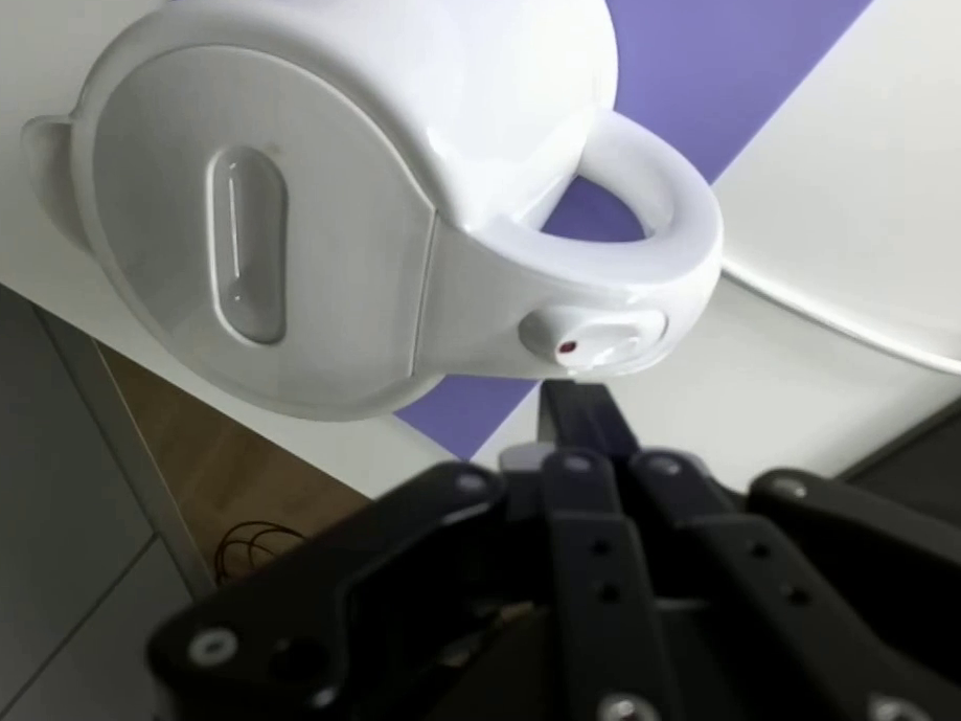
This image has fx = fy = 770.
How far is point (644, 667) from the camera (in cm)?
7.5
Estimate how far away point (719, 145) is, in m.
0.327
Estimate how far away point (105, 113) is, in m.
0.199
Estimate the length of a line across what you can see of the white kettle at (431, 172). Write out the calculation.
Actual size ≈ 20.2 cm
Edge pixels: (71, 233), (654, 135)
Apparent size = sqrt((654 - 71)^2 + (233 - 135)^2) = 591 px
